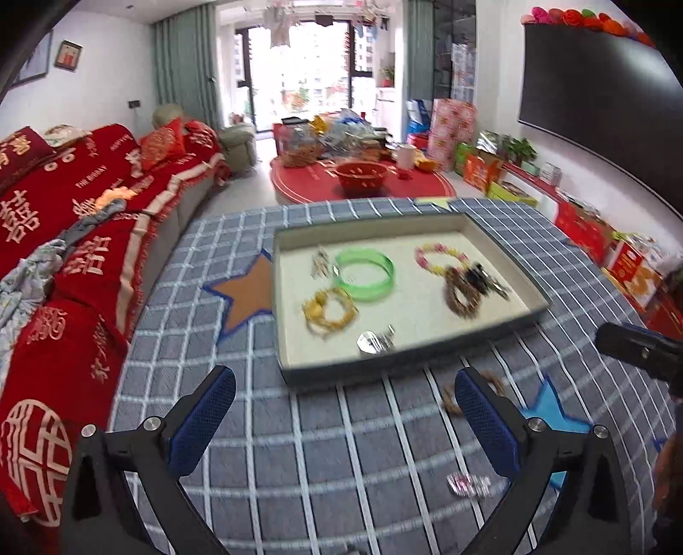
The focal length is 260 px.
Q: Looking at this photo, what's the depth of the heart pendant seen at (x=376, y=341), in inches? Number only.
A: 9.3
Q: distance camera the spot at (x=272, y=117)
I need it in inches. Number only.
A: 142.3
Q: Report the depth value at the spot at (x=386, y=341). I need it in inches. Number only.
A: 9.3
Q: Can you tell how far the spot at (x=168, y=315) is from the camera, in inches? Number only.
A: 10.4
